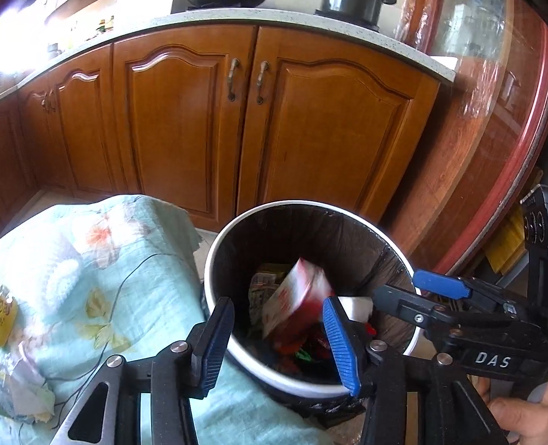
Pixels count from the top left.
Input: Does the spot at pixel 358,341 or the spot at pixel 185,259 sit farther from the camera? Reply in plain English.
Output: Comparing the spot at pixel 358,341 with the spot at pixel 185,259, the object at greater depth is the spot at pixel 185,259.
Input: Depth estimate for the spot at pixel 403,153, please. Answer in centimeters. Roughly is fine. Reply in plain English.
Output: From the viewpoint of this photo, the spot at pixel 403,153 is 52 cm away.
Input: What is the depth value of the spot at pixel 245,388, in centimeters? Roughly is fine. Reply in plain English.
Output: Measured from the camera, the spot at pixel 245,388 is 13 cm away.
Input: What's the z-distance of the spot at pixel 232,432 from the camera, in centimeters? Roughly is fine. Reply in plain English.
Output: The estimated depth of the spot at pixel 232,432 from the camera is 10 cm.
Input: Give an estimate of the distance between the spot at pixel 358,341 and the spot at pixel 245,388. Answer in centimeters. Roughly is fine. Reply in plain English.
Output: The distance separating the spot at pixel 358,341 and the spot at pixel 245,388 is roughly 10 cm.
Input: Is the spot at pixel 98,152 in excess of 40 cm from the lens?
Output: yep
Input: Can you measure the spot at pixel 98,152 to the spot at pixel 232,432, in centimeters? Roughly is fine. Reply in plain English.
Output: The straight-line distance between the spot at pixel 98,152 and the spot at pixel 232,432 is 95 cm.
